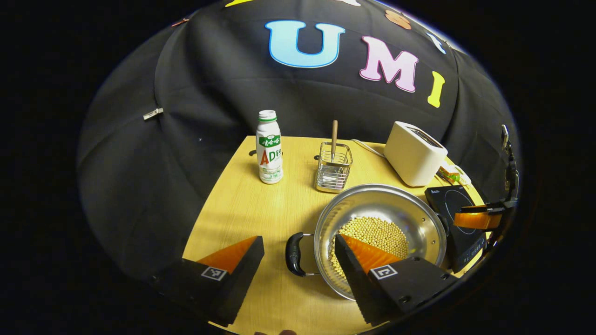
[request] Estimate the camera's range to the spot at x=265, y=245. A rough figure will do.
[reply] 0.24m
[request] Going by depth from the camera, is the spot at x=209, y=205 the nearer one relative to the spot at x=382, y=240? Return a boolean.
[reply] false
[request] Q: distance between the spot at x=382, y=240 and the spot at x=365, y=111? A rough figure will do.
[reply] 0.63m
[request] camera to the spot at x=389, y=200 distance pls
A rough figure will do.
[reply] 0.28m
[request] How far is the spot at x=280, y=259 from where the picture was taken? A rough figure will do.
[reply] 0.22m
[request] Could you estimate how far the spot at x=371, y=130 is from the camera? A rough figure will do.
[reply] 0.69m
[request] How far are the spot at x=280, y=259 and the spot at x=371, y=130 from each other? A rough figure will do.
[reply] 0.74m
